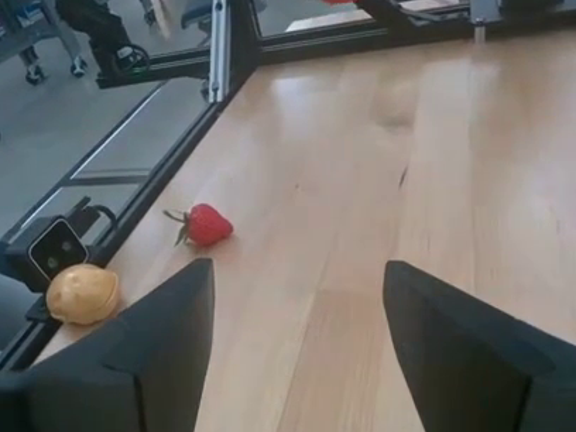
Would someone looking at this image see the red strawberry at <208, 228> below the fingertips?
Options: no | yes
no
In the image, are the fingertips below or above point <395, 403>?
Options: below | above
above
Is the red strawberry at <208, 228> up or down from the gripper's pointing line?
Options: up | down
down
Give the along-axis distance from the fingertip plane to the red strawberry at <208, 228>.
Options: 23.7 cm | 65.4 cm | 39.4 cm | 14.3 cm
23.7 cm
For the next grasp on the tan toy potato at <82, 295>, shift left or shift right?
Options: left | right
left
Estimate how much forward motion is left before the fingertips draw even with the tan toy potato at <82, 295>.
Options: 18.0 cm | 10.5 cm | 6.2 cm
18.0 cm
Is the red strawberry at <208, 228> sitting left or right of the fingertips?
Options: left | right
left
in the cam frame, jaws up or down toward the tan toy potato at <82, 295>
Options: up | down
down
